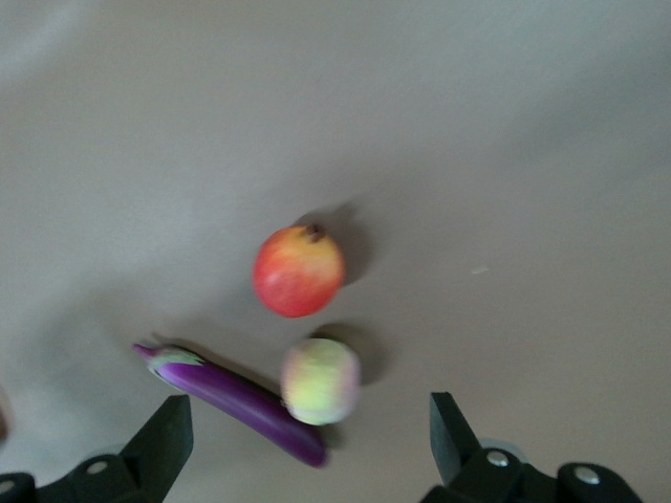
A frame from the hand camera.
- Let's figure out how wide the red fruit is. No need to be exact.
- 8 cm
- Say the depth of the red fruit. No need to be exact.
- 33 cm
